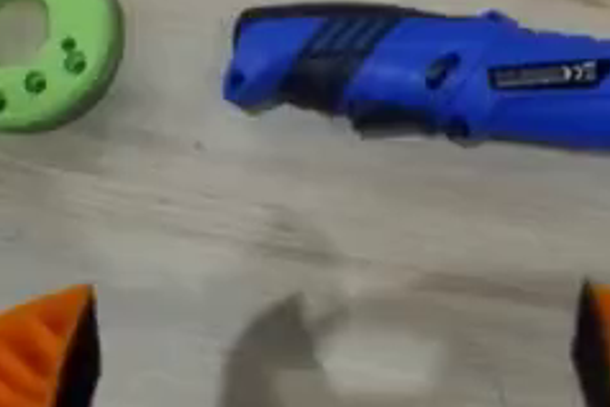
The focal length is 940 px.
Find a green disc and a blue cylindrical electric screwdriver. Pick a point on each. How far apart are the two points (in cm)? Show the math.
Green disc: pixel (14, 95), depth ≈ 40.3 cm
Blue cylindrical electric screwdriver: pixel (470, 80), depth ≈ 37.4 cm
Difference in the image plane ≈ 19.1 cm
Depth difference = 40.3 − 37.4 = 2.9 cm
Distance = √(difference in the image plane² + depth difference²) = √(19.1² + 2.9²) = 19.3 cm
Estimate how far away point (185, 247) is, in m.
0.416
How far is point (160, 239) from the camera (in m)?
0.416
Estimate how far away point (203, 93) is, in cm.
42.1
